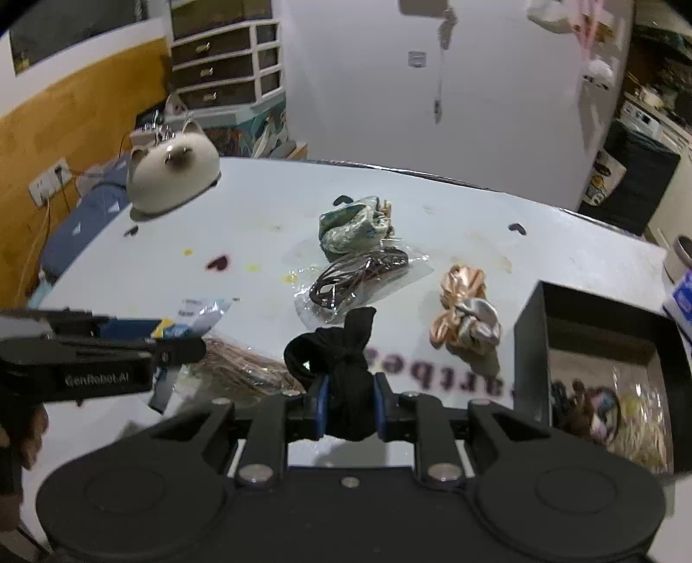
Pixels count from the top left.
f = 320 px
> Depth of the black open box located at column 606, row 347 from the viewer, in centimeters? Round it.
27 centimeters or so.
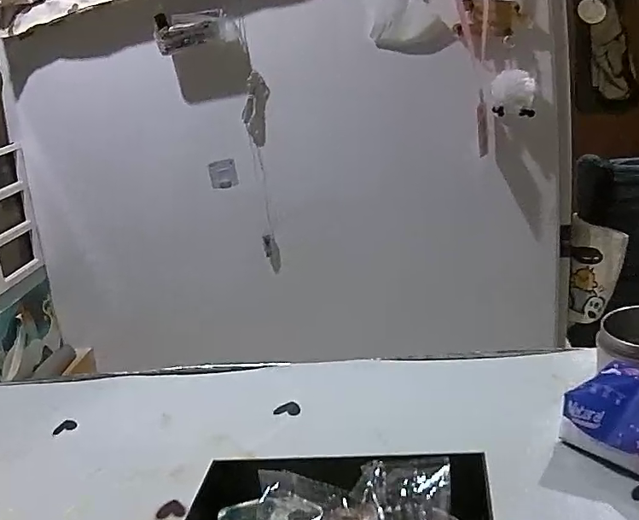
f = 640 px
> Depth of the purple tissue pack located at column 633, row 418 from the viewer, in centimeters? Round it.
45 centimeters or so.
